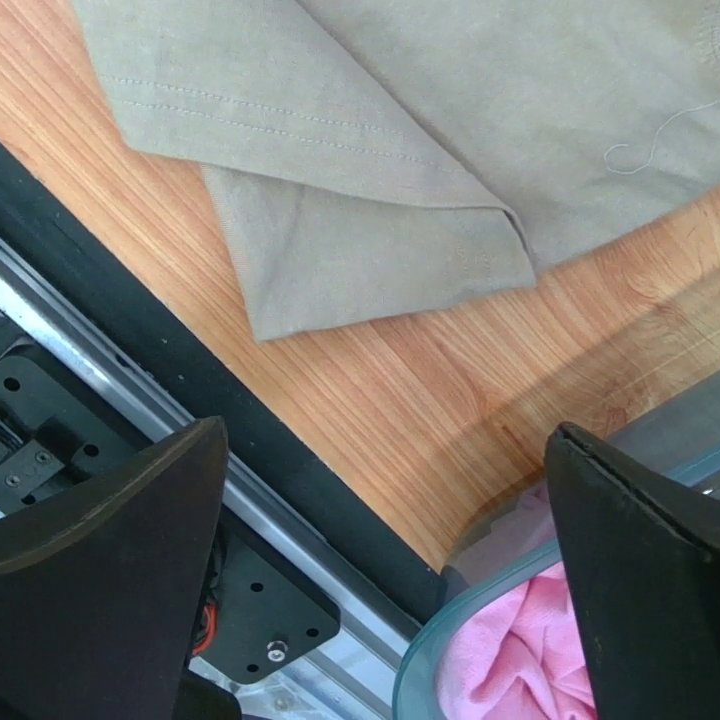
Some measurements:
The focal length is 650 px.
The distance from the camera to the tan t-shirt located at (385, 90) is 22.1 cm.
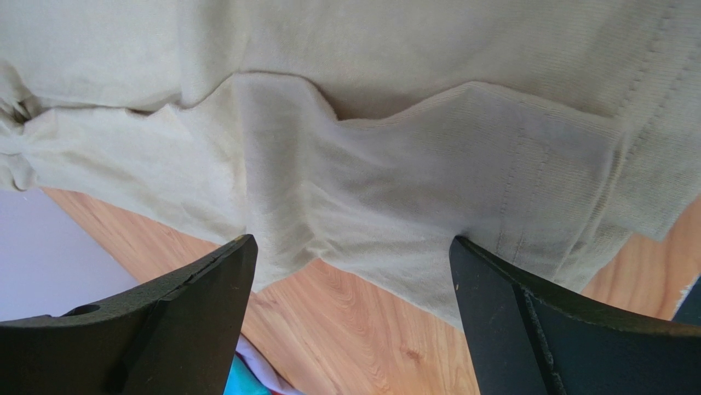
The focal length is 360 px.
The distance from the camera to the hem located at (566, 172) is 10.3 cm.
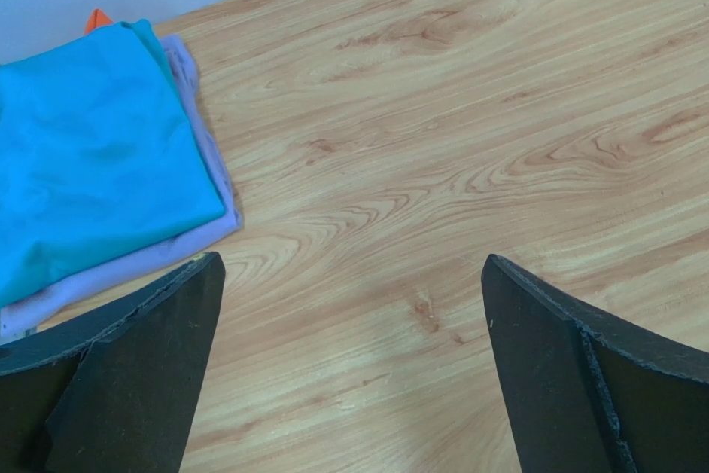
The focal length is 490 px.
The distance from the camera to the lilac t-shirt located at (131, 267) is 41.3 cm.
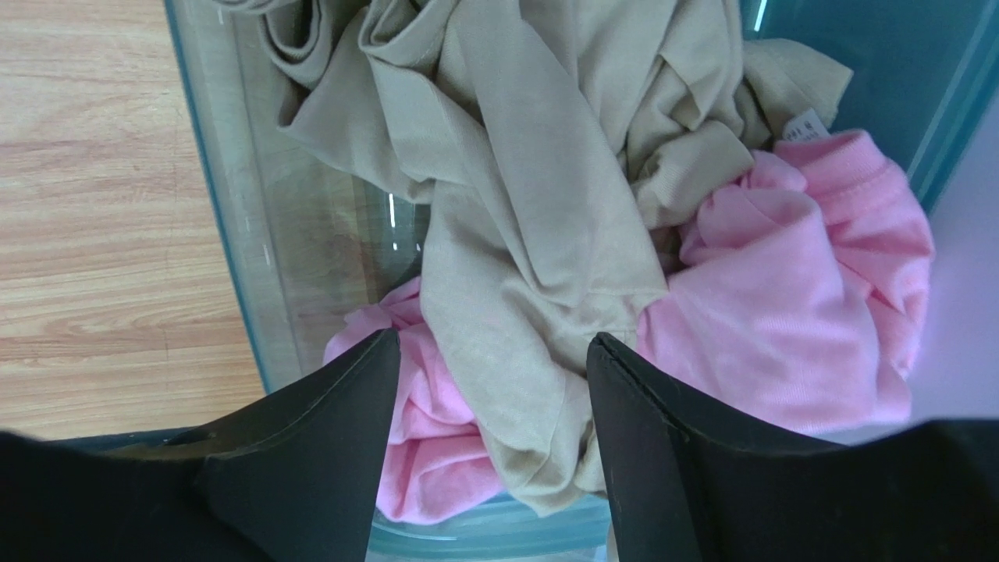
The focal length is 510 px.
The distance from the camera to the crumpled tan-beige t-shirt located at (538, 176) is 17.1 cm.
